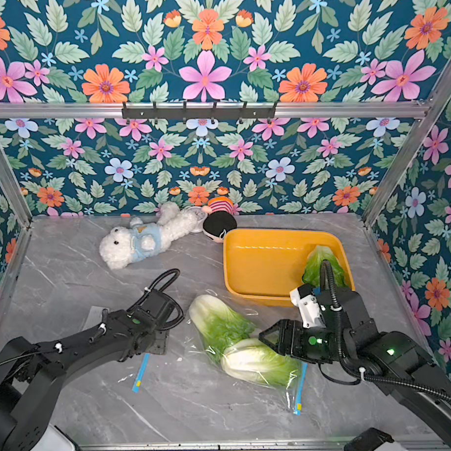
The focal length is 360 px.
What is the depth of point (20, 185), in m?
1.163
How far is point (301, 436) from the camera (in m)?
0.806
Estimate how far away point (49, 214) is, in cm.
125.1
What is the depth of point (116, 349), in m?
0.598
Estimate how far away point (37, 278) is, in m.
1.085
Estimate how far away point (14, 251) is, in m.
1.202
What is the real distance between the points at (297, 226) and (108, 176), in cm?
64.5
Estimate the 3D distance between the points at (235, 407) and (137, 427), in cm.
22.9
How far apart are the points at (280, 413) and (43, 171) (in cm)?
95.0
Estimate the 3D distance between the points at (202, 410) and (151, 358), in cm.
17.8
